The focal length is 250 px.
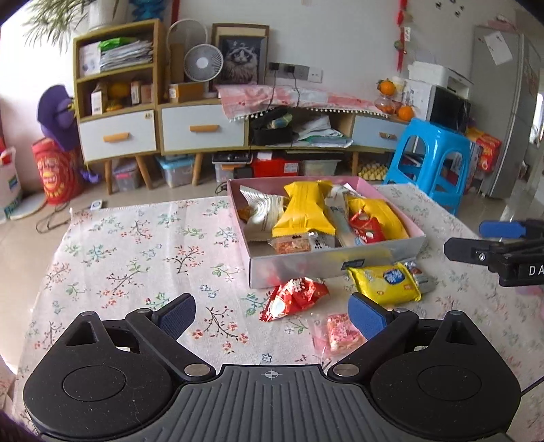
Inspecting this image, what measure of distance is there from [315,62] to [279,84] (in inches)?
10.01

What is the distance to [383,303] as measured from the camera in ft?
0.826

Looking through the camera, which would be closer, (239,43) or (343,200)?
(343,200)

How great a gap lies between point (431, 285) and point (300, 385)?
0.308 metres

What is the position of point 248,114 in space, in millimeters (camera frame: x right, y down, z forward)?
(-106, -518, 1000)

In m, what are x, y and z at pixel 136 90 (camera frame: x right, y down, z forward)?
(-0.626, -0.663, 0.906)

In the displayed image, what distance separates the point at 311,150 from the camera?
3.903ft

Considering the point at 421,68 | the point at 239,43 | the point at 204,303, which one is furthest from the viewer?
the point at 421,68

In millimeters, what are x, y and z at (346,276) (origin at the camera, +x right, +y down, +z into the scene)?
(91, 51, 302)

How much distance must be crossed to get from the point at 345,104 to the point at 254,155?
522 millimetres

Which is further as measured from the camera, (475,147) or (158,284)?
(475,147)

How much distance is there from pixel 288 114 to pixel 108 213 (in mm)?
904

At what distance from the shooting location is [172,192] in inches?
43.61

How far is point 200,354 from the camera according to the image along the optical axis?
0.209m

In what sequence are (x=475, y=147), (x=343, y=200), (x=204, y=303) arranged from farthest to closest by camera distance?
(x=475, y=147)
(x=343, y=200)
(x=204, y=303)

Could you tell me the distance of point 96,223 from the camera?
0.352 meters

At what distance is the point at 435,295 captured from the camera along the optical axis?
278 millimetres

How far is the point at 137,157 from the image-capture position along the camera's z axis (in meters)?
0.998

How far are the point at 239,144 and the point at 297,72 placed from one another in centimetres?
56.5

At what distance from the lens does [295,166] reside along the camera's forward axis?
122.6 cm

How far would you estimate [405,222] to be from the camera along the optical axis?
35.2 cm

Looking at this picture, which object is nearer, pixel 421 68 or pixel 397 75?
pixel 421 68

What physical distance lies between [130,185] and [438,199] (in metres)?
1.497
